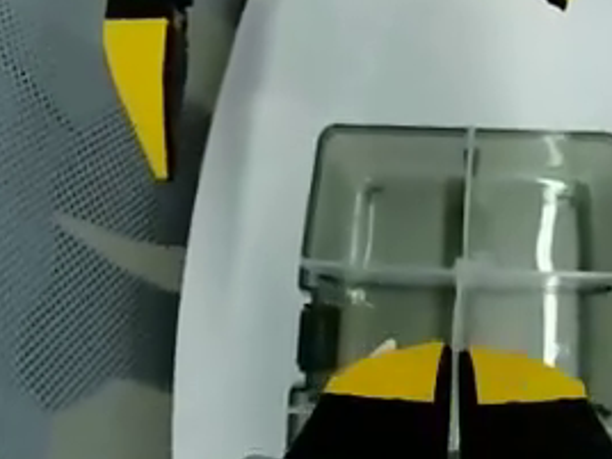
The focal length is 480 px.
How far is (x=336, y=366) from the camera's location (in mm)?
198

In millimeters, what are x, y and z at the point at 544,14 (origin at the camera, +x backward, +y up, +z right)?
(-211, 111, 121)

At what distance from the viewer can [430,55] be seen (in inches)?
8.91

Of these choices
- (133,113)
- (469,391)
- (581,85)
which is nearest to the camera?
(469,391)

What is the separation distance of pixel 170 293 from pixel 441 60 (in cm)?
22.2

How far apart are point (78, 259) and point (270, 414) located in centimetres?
14.1

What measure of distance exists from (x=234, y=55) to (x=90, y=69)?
88mm

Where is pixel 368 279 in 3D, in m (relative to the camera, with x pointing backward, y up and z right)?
(-0.210, -0.022, 0.027)

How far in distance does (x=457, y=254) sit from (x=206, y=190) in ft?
0.428

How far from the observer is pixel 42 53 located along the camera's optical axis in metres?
0.224

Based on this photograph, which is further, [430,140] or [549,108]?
[549,108]

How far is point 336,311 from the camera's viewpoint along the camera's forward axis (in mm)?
200

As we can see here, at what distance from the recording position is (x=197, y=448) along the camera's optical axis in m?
0.222

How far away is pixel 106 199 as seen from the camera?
275mm

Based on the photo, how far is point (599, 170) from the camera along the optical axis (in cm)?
15.7

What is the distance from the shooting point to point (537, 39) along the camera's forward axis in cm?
20.9

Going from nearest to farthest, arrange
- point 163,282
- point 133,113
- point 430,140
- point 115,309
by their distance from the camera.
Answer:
point 133,113
point 430,140
point 115,309
point 163,282

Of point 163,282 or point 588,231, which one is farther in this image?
point 163,282

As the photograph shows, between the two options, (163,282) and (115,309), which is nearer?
(115,309)

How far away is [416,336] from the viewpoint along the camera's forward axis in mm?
199

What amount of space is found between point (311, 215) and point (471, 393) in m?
0.098

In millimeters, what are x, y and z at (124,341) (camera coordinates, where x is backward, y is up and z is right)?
(-286, -73, -117)

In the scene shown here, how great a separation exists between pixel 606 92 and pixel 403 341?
0.152m
